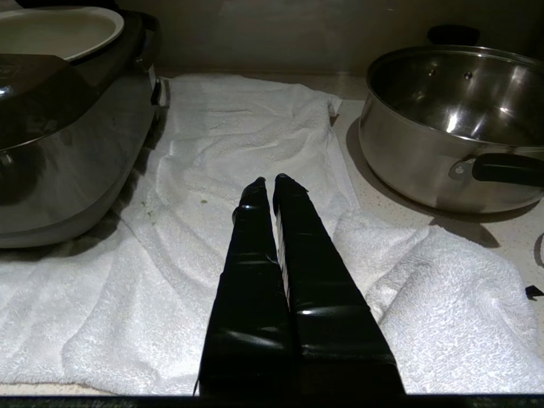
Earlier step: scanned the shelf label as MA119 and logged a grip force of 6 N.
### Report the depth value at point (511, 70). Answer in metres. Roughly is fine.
Roughly 0.50 meters

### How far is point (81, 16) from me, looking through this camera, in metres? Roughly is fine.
Roughly 0.48 meters

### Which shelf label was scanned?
Label MA119.

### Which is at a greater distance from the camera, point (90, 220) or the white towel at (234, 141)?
The white towel at (234, 141)

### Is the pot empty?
Yes, the pot looks empty.

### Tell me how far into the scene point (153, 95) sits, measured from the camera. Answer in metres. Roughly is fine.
Roughly 0.46 meters

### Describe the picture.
A black-taped gripper reaches over white towelling on a counter, with a metal pot on the right and a dark, rounded appliance on the left.

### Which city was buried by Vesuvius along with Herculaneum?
Pompeii was buried along with Herculaneum in AD 79.

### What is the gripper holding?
The gripper isn't holding anything.

